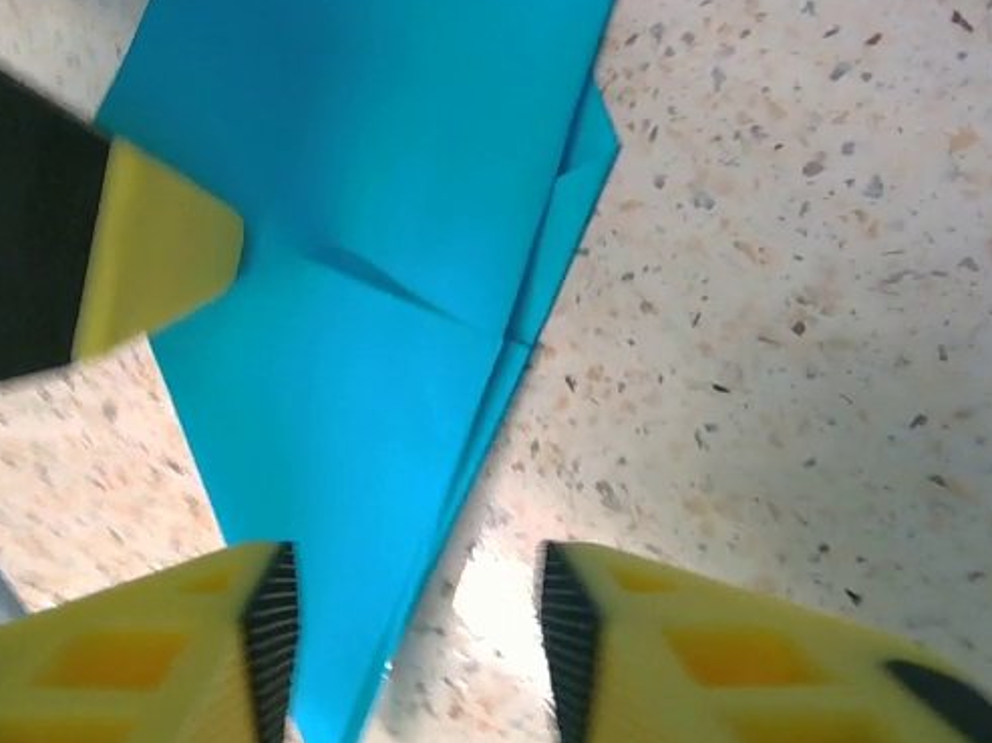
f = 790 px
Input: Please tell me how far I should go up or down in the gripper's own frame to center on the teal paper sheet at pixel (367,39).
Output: up 4.4 centimeters
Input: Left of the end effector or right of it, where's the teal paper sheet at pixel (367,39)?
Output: left
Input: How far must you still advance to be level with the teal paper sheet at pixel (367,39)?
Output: approximately 11.5 centimeters
